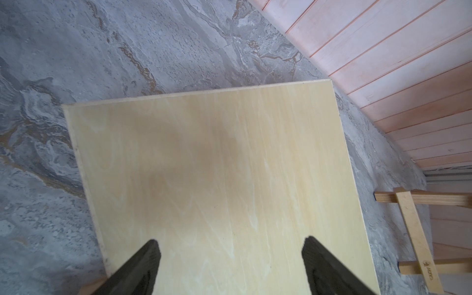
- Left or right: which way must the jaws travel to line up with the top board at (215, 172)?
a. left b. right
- a
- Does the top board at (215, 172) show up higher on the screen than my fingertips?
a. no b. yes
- b
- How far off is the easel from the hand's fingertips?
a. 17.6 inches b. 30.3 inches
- a
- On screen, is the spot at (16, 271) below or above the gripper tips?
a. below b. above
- a
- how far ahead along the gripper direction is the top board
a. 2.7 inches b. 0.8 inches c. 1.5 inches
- a
